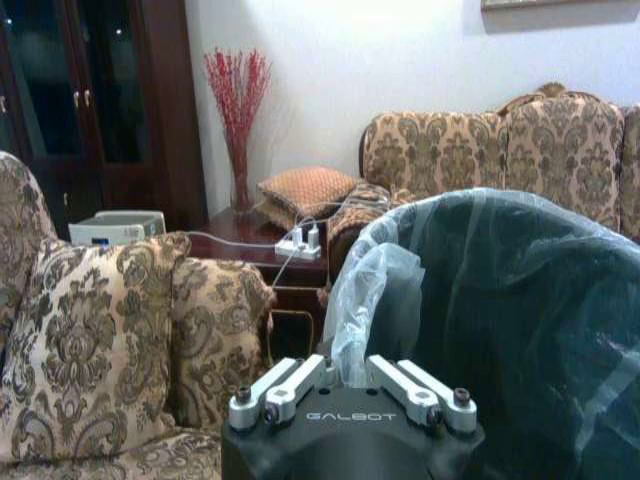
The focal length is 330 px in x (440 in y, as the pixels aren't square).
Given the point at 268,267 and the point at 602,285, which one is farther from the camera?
the point at 268,267

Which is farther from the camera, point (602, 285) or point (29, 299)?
point (29, 299)

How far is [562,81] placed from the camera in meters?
1.890

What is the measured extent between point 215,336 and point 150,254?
234 millimetres

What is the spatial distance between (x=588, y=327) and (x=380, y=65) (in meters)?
2.005

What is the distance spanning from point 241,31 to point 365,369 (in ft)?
7.552

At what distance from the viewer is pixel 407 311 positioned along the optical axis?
0.243 m

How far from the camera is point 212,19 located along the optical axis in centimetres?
213.0

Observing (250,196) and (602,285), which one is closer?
(602,285)

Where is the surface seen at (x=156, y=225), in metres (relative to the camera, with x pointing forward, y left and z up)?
(1.788, 0.927, 0.068)

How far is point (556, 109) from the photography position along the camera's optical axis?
1.696 meters

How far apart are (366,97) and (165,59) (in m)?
1.237

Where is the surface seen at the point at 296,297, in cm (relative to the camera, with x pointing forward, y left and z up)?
(151.6, 12.9, -19.4)

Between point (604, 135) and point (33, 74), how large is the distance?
10.643ft

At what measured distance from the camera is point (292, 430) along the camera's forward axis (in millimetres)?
123

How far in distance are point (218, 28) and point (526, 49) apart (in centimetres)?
190.8

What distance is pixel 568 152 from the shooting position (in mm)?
1681

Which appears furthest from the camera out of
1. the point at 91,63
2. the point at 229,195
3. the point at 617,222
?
the point at 229,195

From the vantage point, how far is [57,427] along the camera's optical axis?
2.450ft

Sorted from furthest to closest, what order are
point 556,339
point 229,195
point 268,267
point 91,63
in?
point 229,195 > point 91,63 > point 268,267 > point 556,339

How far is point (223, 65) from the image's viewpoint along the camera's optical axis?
1.937 m

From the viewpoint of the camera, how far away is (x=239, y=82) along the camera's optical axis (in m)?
2.069

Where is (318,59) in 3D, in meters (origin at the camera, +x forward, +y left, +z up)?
(2.079, 0.037, 0.877)
